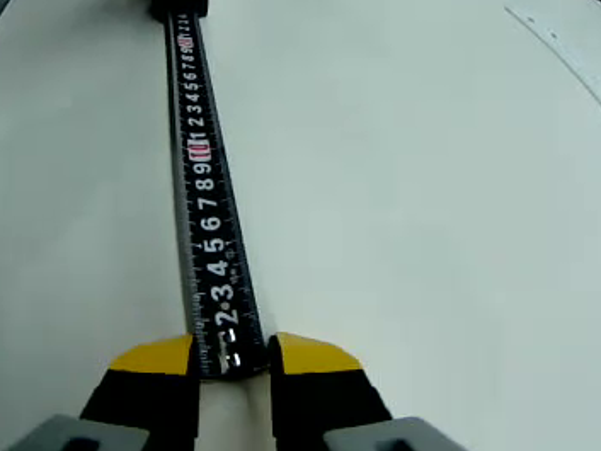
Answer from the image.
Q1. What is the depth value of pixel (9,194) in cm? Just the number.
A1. 14.6

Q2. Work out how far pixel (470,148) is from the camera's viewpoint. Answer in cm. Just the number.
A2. 19.9

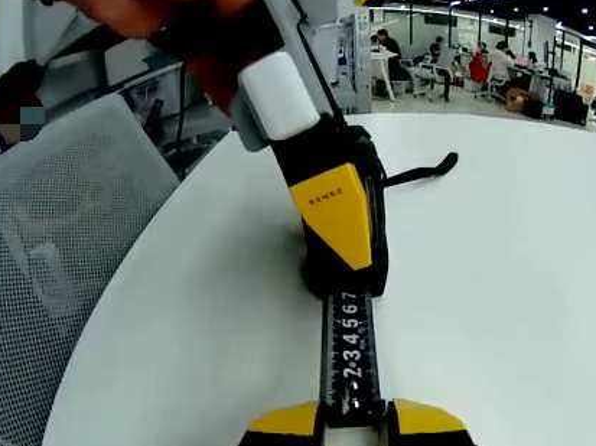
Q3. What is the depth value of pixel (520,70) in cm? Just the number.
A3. 343.4

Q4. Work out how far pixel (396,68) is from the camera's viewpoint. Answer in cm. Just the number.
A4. 415.7

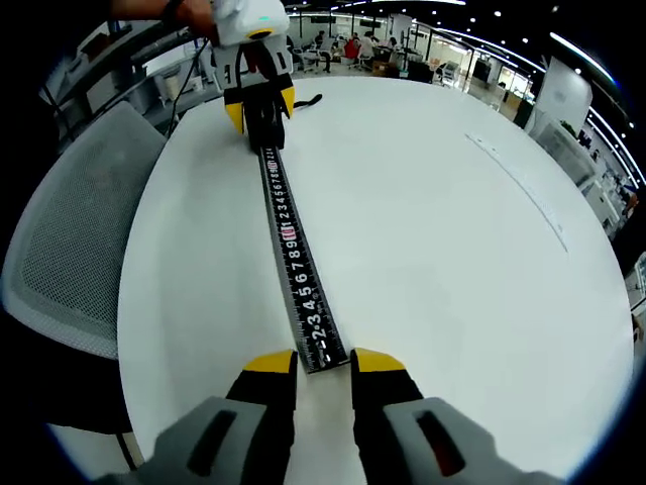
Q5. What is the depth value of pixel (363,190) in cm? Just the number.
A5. 20.7

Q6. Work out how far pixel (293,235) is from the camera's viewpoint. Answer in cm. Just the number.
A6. 16.4

